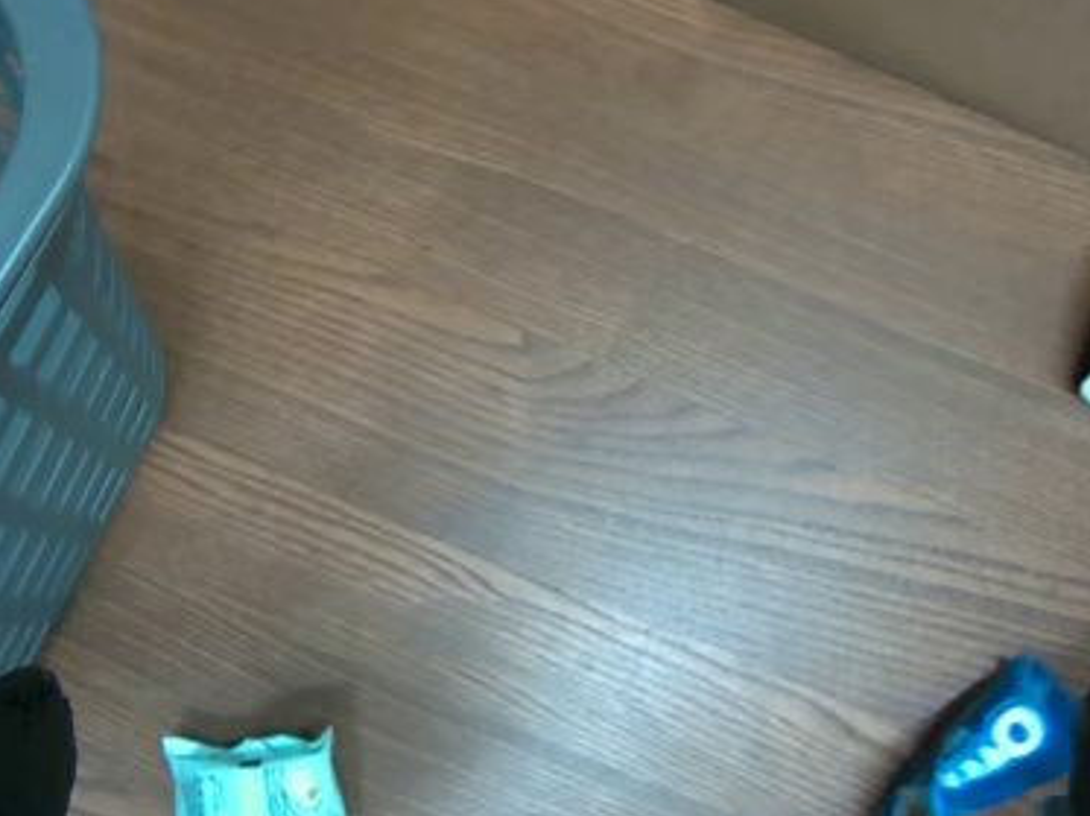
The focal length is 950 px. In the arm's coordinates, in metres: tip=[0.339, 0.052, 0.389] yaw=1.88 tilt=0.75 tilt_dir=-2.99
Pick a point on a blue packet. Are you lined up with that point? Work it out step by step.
Blue packet: pixel (980, 750)
Spot straight below the gripper: (442, 676)
Offset right in the picture ≈ 0.261 m
Offset up in the picture ≈ -0.033 m
Picture right, in the arm's axes = (cos(yaw), sin(yaw)) = (cos(1.88), sin(1.88)) = (-0.304, 0.953)
Picture up, in the arm's axes = (-sin(yaw), cos(yaw)) = (-0.953, -0.304)
Move = offset right · picture right + offset up · picture up = 0.261 · (-0.304, 0.953) + (-0.033) · (-0.953, -0.304) = (-0.048, 0.259) m
Goal = tip + move = (0.339, 0.052) + (-0.048, 0.259) = (0.291, 0.311) m
Distance to move = √((-0.048)² + 0.259²) = 0.263 m
Lined up (within 0.02 m)? 0.263 ≥ 0.02, so no
